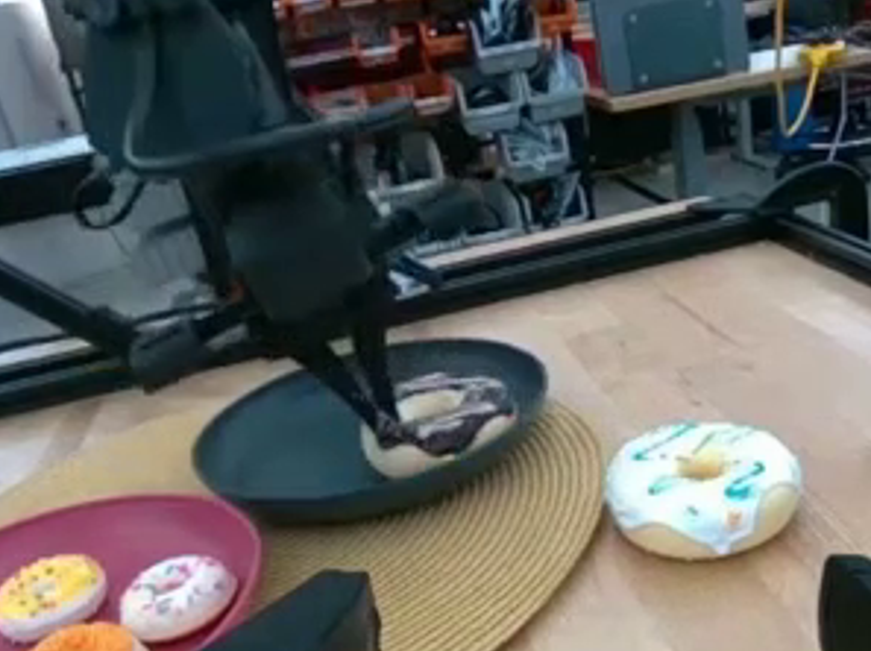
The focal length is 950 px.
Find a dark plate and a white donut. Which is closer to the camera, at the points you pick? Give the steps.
Dark plate: pixel (283, 464), depth: about 52.9 cm
White donut: pixel (705, 473), depth: about 39.7 cm
Comparison: 39.7 < 52.9
Answer: white donut
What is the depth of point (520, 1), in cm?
231.9
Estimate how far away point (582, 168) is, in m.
2.533
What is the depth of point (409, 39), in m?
2.357
